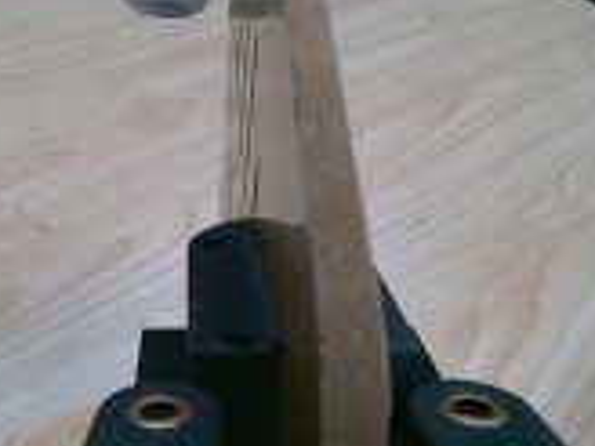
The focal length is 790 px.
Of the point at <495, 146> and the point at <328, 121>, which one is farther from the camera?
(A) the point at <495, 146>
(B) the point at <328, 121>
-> A
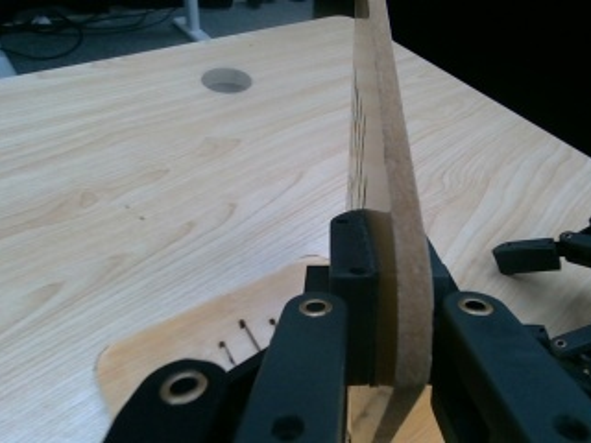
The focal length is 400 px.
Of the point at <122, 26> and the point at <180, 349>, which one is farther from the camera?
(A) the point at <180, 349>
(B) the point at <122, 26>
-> B
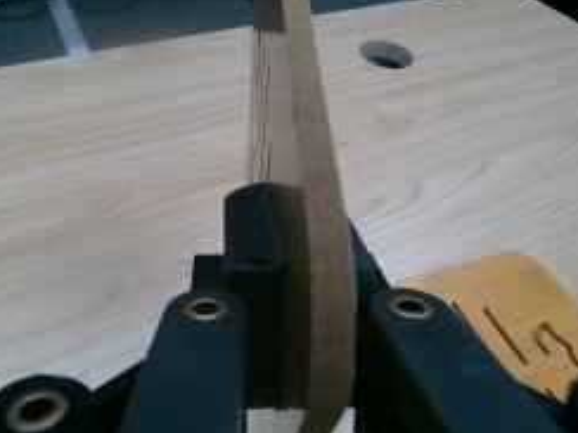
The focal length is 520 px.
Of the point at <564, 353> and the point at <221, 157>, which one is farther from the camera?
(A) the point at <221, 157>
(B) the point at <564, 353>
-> A
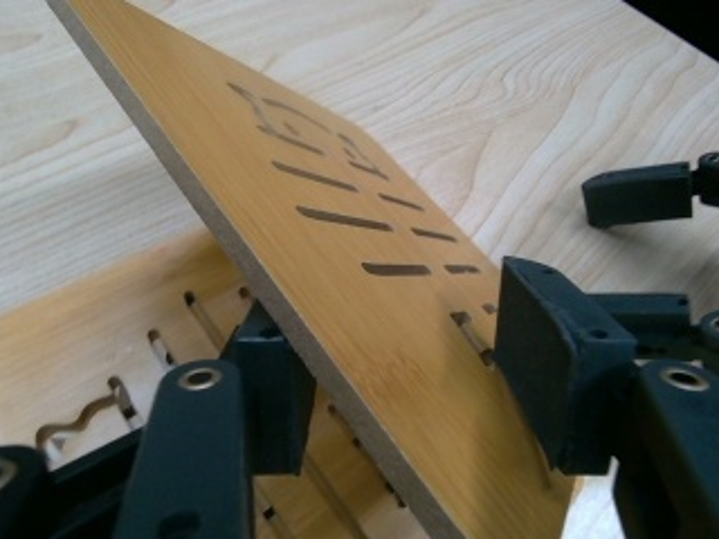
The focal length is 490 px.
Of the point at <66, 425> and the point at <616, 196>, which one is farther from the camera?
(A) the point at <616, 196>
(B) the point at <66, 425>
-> A
